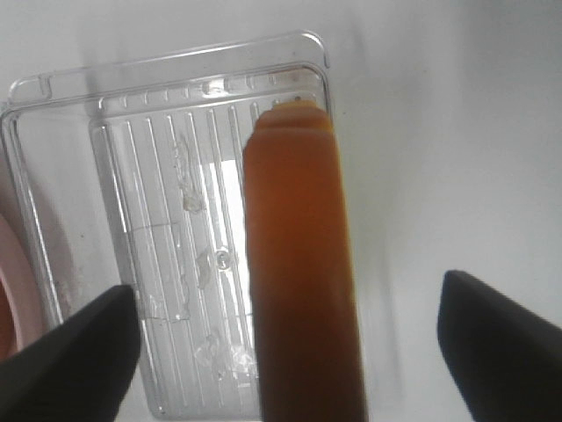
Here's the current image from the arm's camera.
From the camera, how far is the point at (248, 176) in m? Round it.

0.09

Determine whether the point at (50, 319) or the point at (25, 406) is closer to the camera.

point at (25, 406)

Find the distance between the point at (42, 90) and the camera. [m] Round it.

0.23

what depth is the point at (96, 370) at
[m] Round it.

0.10

